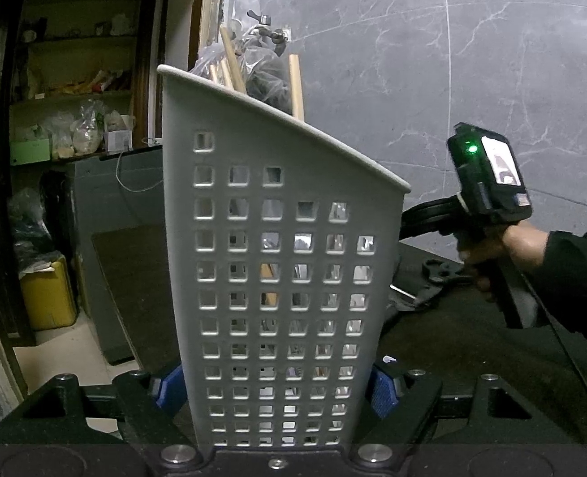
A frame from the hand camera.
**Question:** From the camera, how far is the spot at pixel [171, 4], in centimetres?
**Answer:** 147.2 cm.

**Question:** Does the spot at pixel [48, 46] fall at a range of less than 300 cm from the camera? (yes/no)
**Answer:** Yes.

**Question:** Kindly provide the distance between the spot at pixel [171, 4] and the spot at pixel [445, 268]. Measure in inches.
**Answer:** 76.7 in.

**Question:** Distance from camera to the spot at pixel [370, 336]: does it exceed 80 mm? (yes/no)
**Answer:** Yes.

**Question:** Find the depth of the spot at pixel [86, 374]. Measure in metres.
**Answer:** 1.108 m.

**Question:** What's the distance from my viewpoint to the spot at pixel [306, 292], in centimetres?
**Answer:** 9.5 cm.

